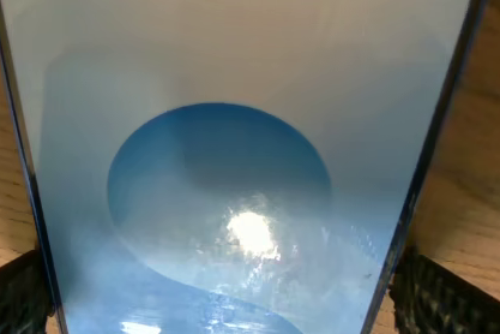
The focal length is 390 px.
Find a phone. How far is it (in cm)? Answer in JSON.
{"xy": [233, 51], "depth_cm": 6.4}
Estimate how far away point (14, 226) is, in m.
0.089
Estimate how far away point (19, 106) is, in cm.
7.0
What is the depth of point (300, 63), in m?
0.064
